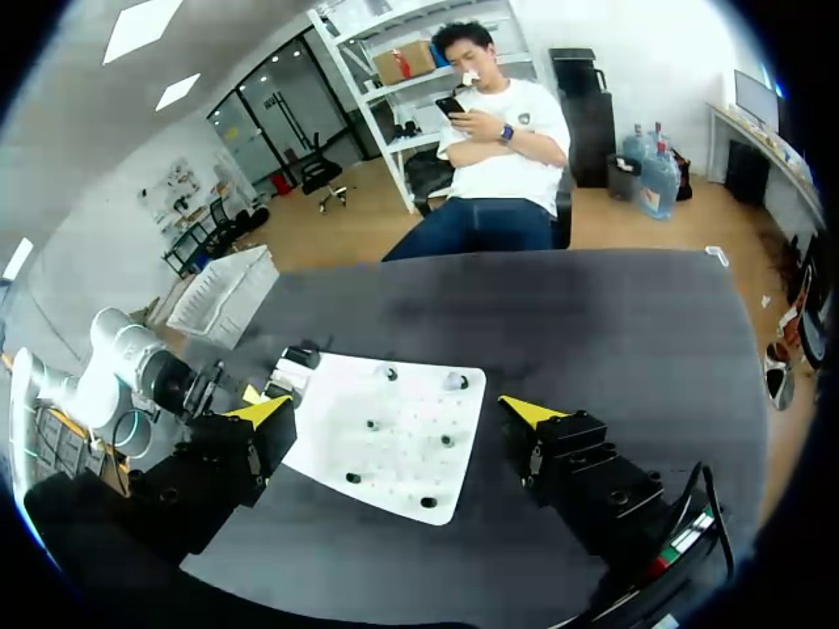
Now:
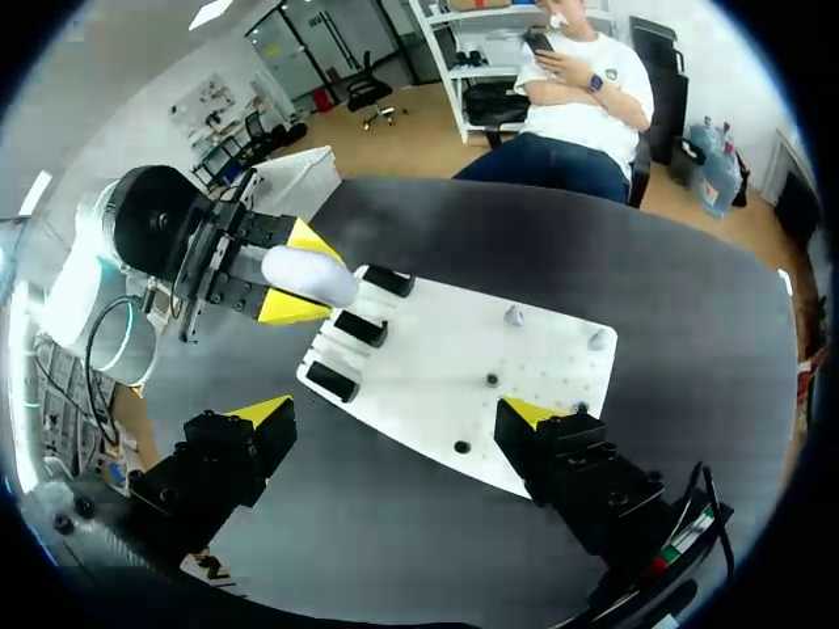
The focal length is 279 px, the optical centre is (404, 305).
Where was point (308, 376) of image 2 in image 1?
hidden
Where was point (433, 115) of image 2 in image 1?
[382, 190]
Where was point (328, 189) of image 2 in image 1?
[267, 285]
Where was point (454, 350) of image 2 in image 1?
[350, 411]
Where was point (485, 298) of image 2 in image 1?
[374, 366]
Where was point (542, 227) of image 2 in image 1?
[427, 296]
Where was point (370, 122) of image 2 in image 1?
[325, 203]
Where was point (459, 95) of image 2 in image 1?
[400, 167]
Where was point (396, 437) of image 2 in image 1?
[312, 480]
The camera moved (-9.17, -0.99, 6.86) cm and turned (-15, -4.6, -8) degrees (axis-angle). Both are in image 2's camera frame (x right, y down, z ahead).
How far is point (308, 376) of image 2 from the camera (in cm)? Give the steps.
In image 1: hidden, so can't triangulate
Depth by eye ≈ 26.1 cm
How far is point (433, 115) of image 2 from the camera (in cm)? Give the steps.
In image 1: (382, 190)
Lens distortion: too large to triangulate
Depth by eye ≈ 219.3 cm
